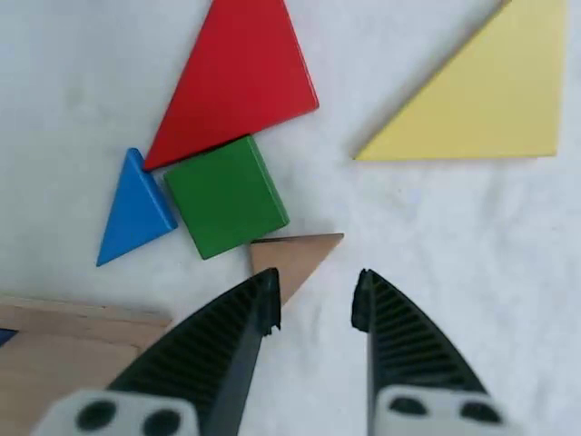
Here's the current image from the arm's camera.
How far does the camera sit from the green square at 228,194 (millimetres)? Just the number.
153
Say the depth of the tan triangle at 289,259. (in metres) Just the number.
0.156
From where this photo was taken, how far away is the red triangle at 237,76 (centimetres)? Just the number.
14.6
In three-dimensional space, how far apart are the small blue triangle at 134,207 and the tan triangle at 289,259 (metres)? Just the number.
0.061
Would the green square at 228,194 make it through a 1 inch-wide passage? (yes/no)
no
